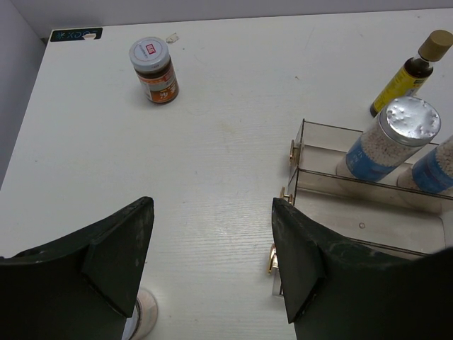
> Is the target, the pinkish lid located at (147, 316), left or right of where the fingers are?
left
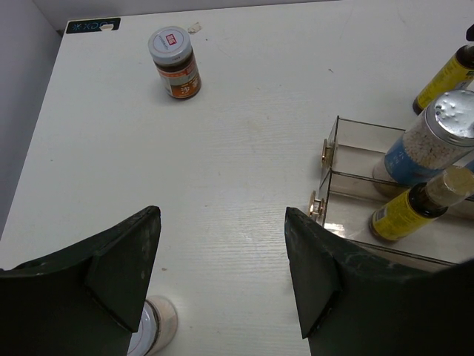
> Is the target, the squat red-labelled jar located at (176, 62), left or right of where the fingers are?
left
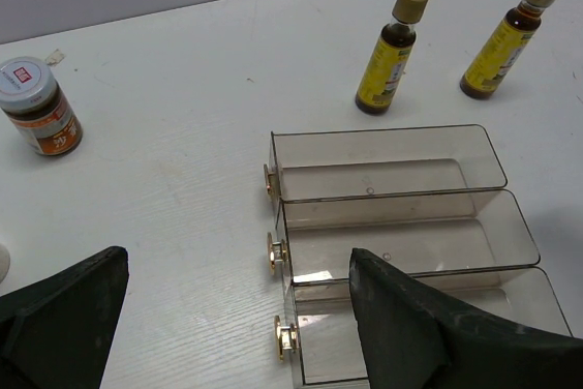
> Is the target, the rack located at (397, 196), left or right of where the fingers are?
right
